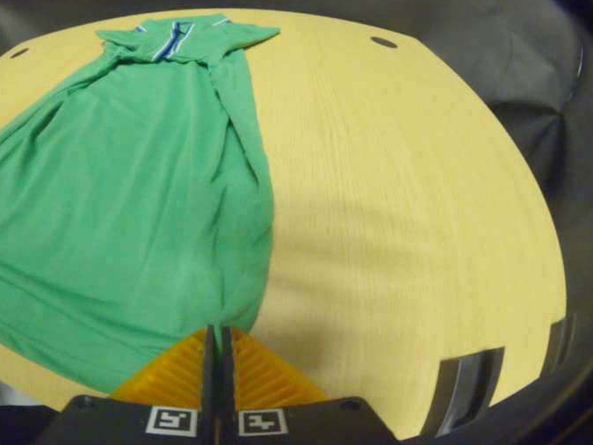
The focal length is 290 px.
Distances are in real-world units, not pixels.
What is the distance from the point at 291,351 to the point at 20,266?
183 millimetres

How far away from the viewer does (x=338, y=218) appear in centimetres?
18.9

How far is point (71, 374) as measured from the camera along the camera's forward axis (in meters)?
0.10

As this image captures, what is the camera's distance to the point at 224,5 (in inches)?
18.67

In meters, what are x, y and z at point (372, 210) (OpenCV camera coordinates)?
(0.056, -0.009, 0.198)

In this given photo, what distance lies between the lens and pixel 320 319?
0.497ft

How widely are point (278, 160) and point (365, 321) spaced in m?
0.14

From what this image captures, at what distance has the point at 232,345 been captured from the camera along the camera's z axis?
116 millimetres

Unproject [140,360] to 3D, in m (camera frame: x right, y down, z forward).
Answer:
(-0.077, 0.086, 0.117)

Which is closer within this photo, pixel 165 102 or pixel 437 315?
pixel 437 315

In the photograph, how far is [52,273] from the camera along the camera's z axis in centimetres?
12.2

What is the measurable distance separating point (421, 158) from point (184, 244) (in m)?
0.22

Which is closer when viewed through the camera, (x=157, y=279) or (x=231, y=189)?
(x=157, y=279)

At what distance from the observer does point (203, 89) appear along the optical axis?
238 millimetres

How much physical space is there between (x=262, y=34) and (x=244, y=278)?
0.40 meters

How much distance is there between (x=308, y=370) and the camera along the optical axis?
0.443 ft

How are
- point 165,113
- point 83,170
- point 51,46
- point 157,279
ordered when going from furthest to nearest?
point 51,46 > point 165,113 > point 83,170 > point 157,279

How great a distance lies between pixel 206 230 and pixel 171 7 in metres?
0.72

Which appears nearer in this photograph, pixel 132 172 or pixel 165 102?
pixel 132 172

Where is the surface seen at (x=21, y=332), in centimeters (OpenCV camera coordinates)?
(-15.9, 8.3, 9.5)

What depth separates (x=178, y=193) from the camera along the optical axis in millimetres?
171

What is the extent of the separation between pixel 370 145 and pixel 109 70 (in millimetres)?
314

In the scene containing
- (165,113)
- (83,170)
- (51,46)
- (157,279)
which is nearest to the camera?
(157,279)
